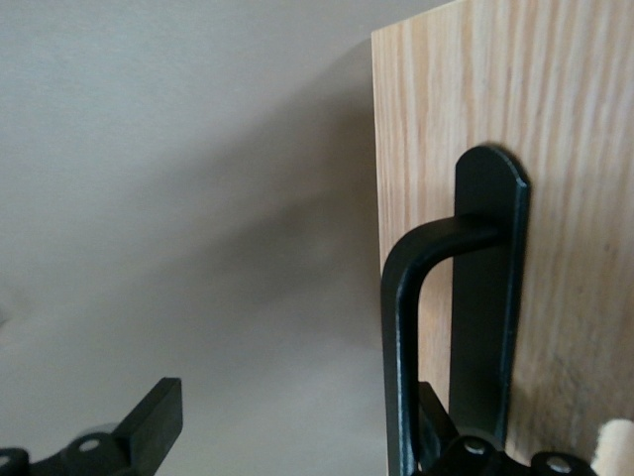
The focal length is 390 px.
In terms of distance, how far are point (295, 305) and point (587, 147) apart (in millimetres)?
328

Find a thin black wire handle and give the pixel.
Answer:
(396, 317)

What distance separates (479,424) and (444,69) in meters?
0.138

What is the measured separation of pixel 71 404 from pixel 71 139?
0.247m

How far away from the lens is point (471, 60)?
13.2cm

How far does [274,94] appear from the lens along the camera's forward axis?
318 mm

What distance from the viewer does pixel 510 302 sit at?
4.90 inches

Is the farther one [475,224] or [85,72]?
[85,72]

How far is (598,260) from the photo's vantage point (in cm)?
9.6

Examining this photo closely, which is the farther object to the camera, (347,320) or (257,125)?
(347,320)

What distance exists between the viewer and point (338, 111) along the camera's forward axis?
0.339 m

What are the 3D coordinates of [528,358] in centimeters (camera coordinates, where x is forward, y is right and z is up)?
(12.3, 6.7, -3.7)

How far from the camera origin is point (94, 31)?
267mm

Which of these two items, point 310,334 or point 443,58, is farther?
point 310,334

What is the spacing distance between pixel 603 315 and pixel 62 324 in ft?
1.255

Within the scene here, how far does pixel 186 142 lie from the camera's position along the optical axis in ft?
1.021

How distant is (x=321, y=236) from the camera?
14.90 inches

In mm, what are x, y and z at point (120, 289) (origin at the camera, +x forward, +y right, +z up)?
(338, -176, -40)
